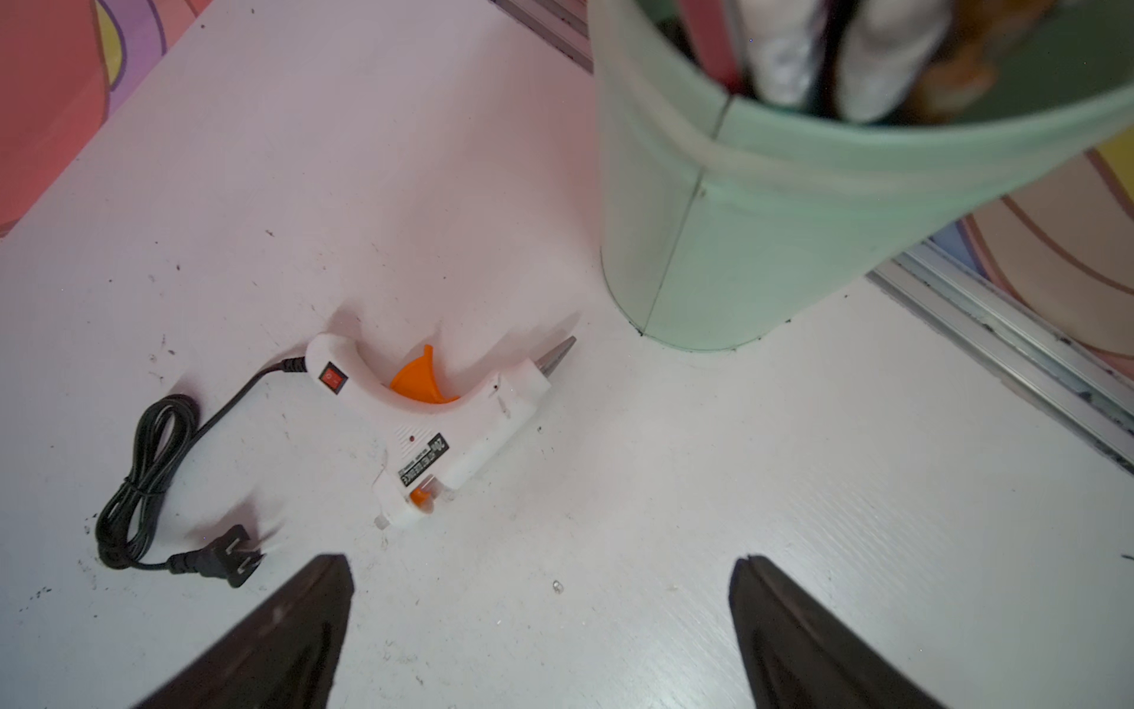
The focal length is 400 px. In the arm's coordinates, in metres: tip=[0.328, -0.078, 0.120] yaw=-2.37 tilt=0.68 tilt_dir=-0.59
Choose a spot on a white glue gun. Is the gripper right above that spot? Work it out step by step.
White glue gun: at (443, 434)
Where the gripper would land: (585, 504)
Gap right in the image ~ -0.070 m
Gap up in the image ~ 0.033 m
Image right, in the arm's axes = (cos(yaw), sin(yaw)) = (cos(-2.37), sin(-2.37)) = (-0.717, -0.697)
Image up, in the arm's axes = (-sin(yaw), cos(yaw)) = (0.697, -0.717)
Move = gap right * image right + gap up * image up = -0.070 * (-0.717, -0.697) + 0.033 * (0.697, -0.717) = (0.073, 0.025) m
Goal = tip + move = (0.328, -0.078) + (0.073, 0.025) = (0.401, -0.053) m
Length of the move = sqrt(0.073**2 + 0.025**2) = 0.077 m
Lined up (within 0.02 m)? 0.077 >= 0.02, so no
